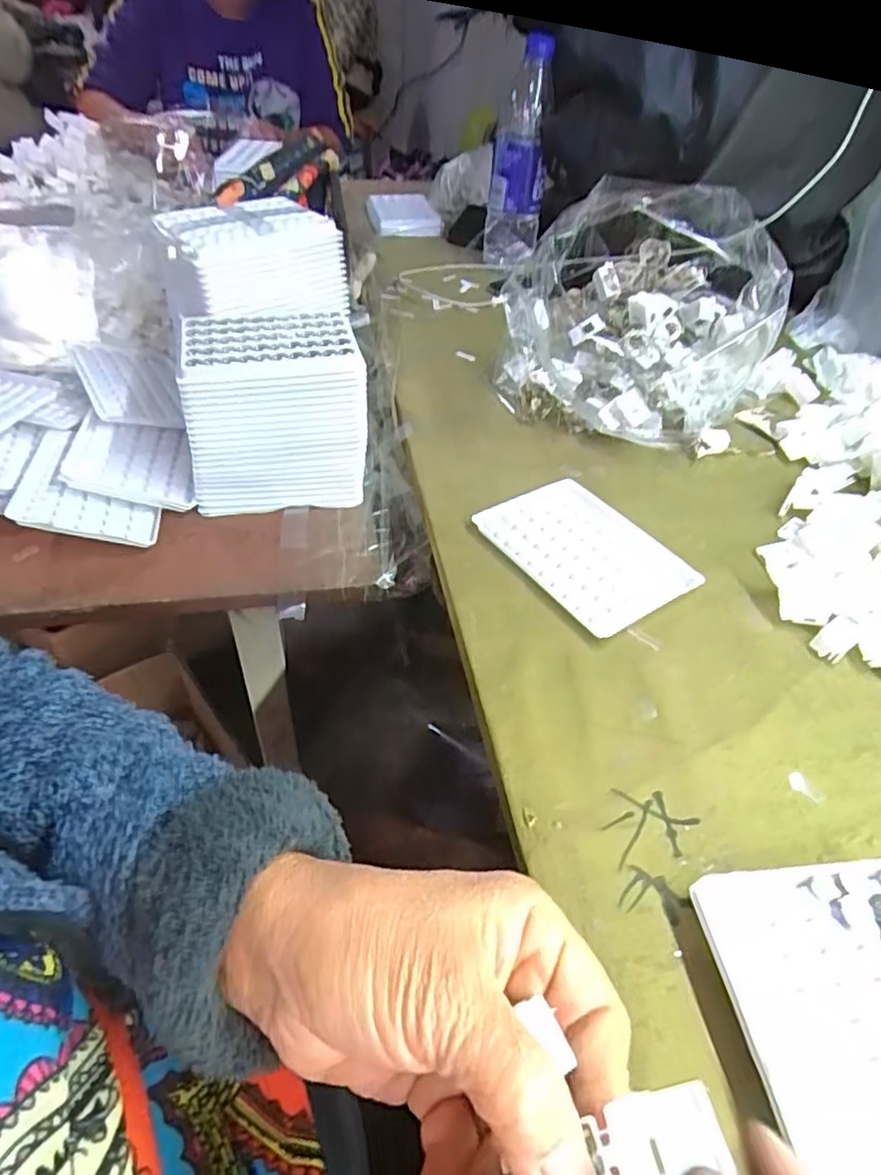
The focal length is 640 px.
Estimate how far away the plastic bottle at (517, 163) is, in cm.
73.5
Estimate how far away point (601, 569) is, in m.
0.42
